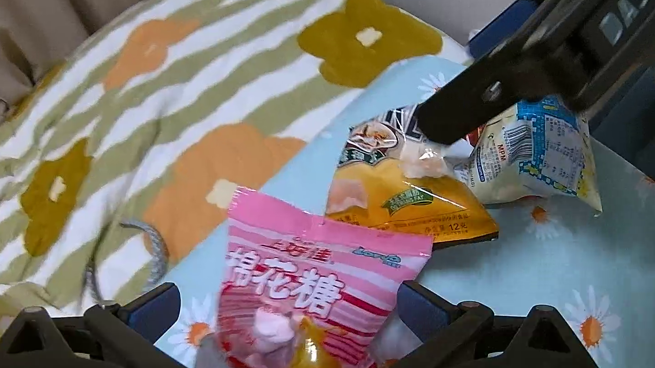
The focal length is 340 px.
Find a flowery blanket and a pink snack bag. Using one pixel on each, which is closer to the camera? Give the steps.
Flowery blanket: pixel (197, 93), depth ≈ 62.2 cm
Pink snack bag: pixel (308, 286), depth ≈ 15.0 cm
Depths: 15.0 < 62.2
Answer: pink snack bag
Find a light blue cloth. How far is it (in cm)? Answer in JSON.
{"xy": [562, 256], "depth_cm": 18.7}
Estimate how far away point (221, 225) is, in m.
0.255
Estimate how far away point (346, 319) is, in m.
0.144
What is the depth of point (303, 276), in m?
0.154
